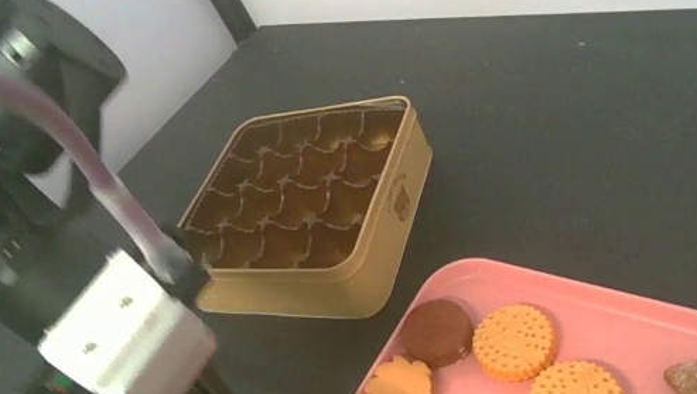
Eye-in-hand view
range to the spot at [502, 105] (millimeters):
533
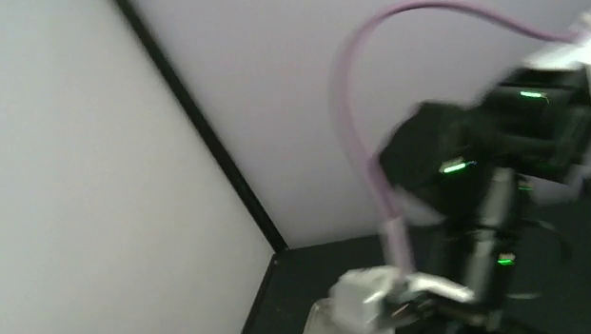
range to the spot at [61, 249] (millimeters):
621
